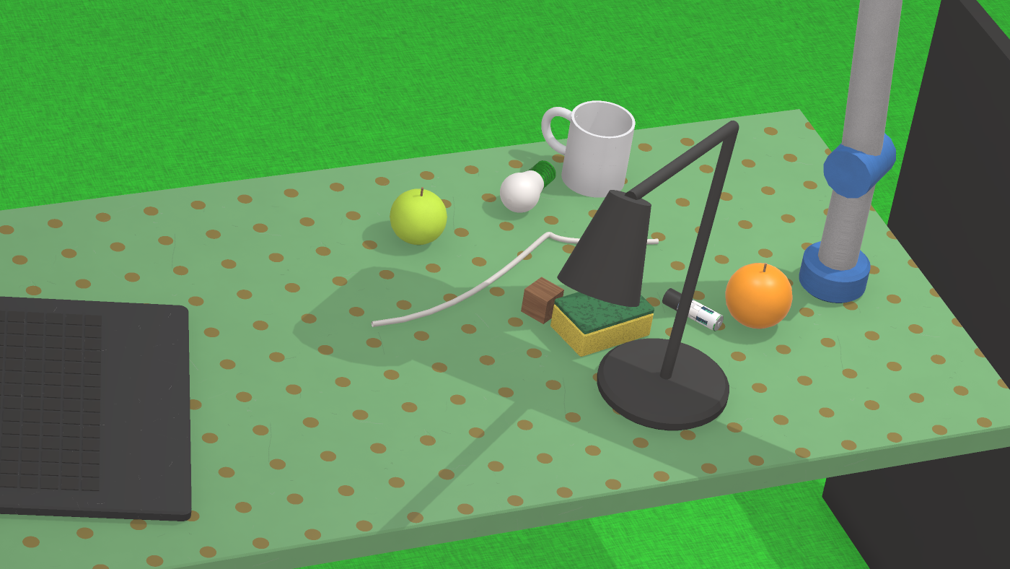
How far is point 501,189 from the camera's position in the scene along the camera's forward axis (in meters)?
3.731

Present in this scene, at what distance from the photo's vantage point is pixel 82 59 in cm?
496.8

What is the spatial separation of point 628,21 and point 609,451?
1.863m

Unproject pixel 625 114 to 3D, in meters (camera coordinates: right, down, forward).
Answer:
(0.130, -0.183, 3.783)

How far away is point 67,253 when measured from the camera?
359.0cm

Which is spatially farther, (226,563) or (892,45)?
(892,45)

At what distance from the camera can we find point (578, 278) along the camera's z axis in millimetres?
3148

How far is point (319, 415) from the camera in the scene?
11.277 ft

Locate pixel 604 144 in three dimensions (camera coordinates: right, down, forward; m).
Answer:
(0.106, -0.149, 3.742)

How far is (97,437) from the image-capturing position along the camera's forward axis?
10.990ft

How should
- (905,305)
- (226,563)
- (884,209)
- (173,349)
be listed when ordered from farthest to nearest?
(884,209), (905,305), (173,349), (226,563)

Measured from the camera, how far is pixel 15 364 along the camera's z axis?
3.420m

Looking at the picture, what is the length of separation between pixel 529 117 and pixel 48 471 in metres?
1.804

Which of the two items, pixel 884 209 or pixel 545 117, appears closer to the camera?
pixel 545 117

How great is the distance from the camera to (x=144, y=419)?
3.380 metres

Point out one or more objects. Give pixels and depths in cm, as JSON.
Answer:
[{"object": "bulb", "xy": [526, 187], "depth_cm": 371.8}]

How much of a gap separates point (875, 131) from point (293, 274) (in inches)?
24.12

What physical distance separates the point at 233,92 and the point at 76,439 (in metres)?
1.662
